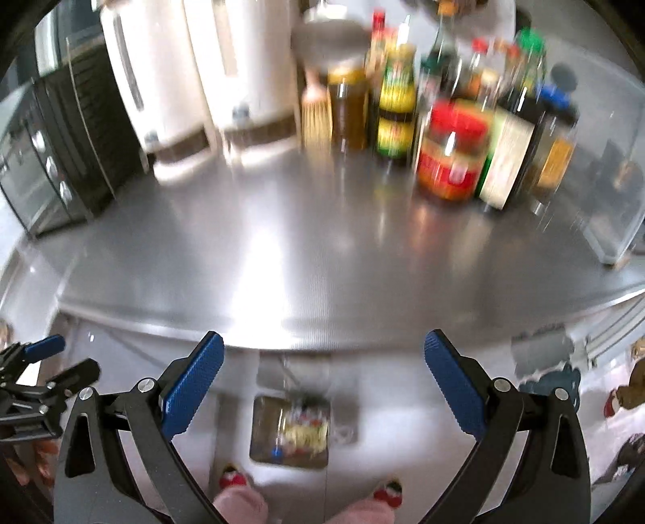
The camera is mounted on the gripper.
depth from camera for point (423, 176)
The depth is 276 mm.
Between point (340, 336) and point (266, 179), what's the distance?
roughly 253 mm
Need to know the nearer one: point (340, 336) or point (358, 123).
I'd say point (340, 336).
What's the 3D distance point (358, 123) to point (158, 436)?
Just about 409 mm.
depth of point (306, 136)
It's about 394 mm away.
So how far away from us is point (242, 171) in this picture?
Estimated at 363 mm.
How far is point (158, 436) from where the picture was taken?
About 43 mm.
